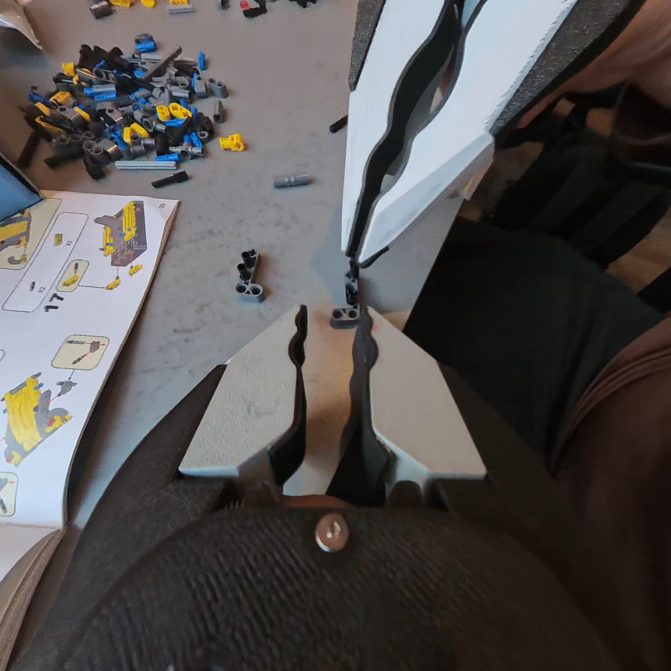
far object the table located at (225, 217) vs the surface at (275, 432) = table located at (225, 217)
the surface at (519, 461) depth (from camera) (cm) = 6.5
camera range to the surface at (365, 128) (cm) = 11.5
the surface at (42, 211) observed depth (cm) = 17.7
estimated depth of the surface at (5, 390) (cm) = 13.0
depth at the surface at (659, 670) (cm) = 13.6
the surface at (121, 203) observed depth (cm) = 18.1
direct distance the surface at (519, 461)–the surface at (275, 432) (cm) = 5.8
